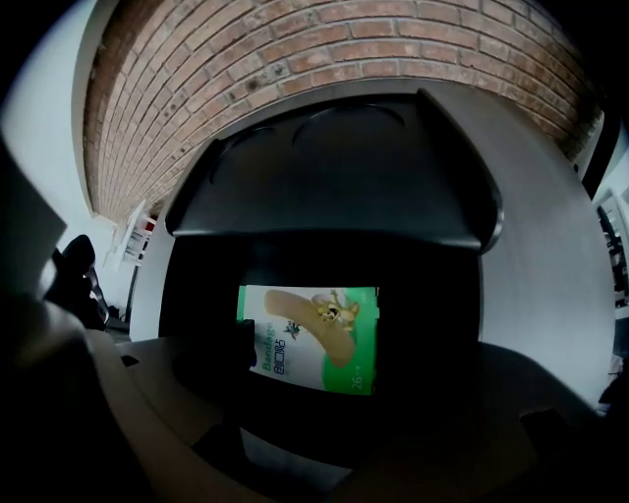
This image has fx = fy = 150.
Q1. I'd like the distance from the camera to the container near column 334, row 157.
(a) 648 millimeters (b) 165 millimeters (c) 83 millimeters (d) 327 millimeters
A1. (c) 83 millimeters

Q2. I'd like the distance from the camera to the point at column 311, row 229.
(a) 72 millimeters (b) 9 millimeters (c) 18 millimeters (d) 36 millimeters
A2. (a) 72 millimeters

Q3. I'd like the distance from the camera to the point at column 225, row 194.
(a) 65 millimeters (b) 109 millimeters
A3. (b) 109 millimeters

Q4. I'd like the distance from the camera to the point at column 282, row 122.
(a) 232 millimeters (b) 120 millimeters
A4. (b) 120 millimeters

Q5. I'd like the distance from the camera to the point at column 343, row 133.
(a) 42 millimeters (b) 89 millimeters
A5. (b) 89 millimeters

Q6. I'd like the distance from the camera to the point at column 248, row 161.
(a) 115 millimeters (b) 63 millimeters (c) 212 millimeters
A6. (a) 115 millimeters

